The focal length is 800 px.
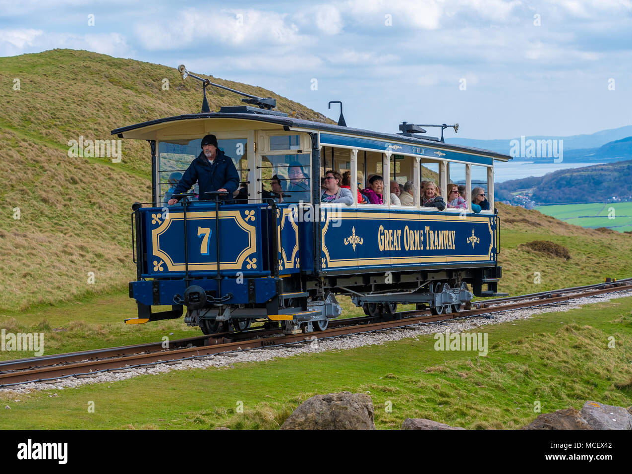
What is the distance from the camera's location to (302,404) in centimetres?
724

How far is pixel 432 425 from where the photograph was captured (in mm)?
6767

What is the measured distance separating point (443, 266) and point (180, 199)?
6834mm

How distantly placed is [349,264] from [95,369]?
5.44 meters

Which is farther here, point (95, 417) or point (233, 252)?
point (233, 252)

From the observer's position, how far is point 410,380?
10877mm

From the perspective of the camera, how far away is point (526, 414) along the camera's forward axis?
10.3m

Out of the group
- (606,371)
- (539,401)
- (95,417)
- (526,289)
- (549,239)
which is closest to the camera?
(95,417)

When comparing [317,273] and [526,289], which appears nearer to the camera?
[317,273]

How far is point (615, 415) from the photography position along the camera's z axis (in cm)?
781

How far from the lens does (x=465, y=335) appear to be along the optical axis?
15.3m

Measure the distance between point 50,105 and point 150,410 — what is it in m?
49.1

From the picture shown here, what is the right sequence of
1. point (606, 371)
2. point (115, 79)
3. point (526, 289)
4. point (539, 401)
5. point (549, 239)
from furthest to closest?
point (115, 79)
point (549, 239)
point (526, 289)
point (606, 371)
point (539, 401)

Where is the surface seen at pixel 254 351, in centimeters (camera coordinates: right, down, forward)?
(-97, 179, 1246)

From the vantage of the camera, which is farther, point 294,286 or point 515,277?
point 515,277

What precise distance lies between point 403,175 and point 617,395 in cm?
674

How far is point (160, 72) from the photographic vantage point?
2981 inches

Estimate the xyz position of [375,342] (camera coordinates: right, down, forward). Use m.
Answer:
(1.06, 1.89, 14.27)

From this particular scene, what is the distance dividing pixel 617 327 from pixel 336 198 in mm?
7916

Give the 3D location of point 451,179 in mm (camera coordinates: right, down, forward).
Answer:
(3161, -1349, 18692)

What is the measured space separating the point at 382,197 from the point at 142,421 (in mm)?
8690

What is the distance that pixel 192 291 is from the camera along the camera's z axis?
42.1 ft
